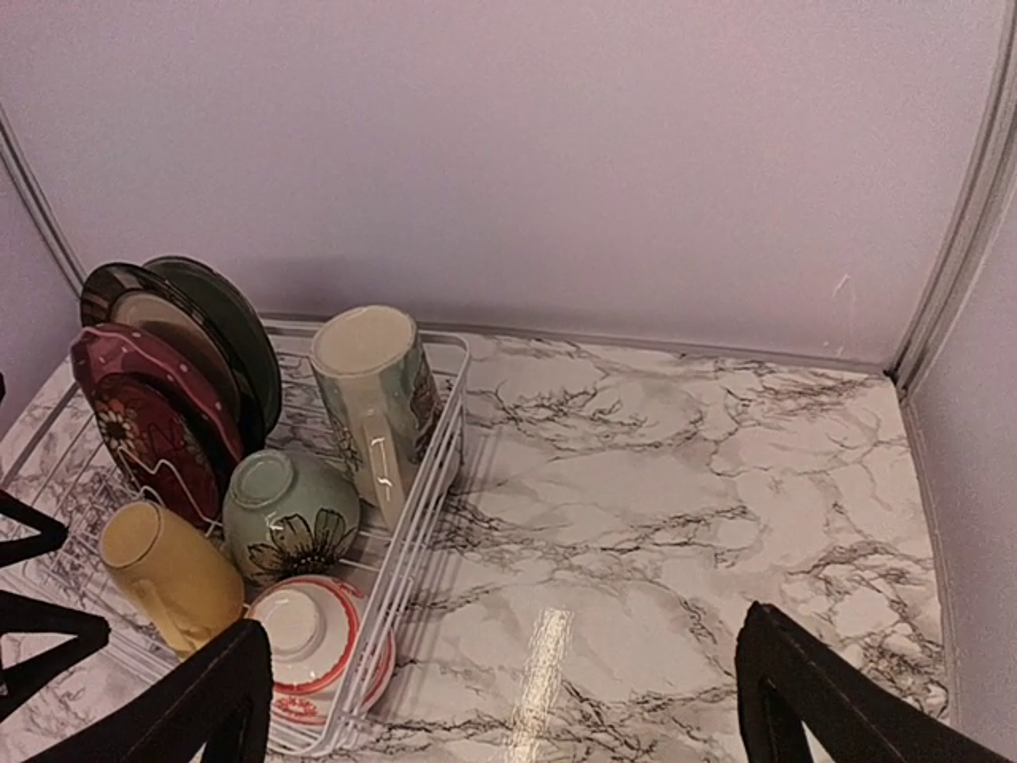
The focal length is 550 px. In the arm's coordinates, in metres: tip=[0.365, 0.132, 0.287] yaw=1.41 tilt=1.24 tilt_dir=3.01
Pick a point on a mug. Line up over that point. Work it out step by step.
Mug: at (369, 361)
Where the gripper would land: below the image
Gap right in the image ≈ -0.091 m
Gap up in the image ≈ 0.216 m
Image right, in the arm's axes = (cos(yaw), sin(yaw)) = (cos(1.41), sin(1.41)) = (0.160, 0.987)
Image up, in the arm's axes = (-sin(yaw), cos(yaw)) = (-0.987, 0.160)
Move = gap right × image right + gap up × image up = -0.091 × (0.160, 0.987) + 0.216 × (-0.987, 0.160) = (-0.228, -0.055) m
New position = tip + move = (0.365, 0.132) + (-0.228, -0.055) = (0.137, 0.077) m
Length of the move = √((-0.228)² + (-0.055)²) = 0.235 m
Lined up before the move (within 0.02 m)? 0.235 ≥ 0.02, so no
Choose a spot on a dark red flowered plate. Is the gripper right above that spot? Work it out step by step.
Dark red flowered plate: at (121, 348)
Where the gripper would land: below the image
Gap right in the image ≈ -0.316 m
Gap up in the image ≈ 0.254 m
Image right, in the arm's axes = (cos(yaw), sin(yaw)) = (cos(1.41), sin(1.41)) = (0.160, 0.987)
Image up, in the arm's axes = (-sin(yaw), cos(yaw)) = (-0.987, 0.160)
Move = gap right × image right + gap up × image up = -0.316 × (0.160, 0.987) + 0.254 × (-0.987, 0.160) = (-0.301, -0.271) m
New position = tip + move = (0.365, 0.132) + (-0.301, -0.271) = (0.064, -0.139) m
Length of the move = √((-0.301)² + (-0.271)²) = 0.405 m
Lined up (within 0.02 m)? 0.405 ≥ 0.02, so no
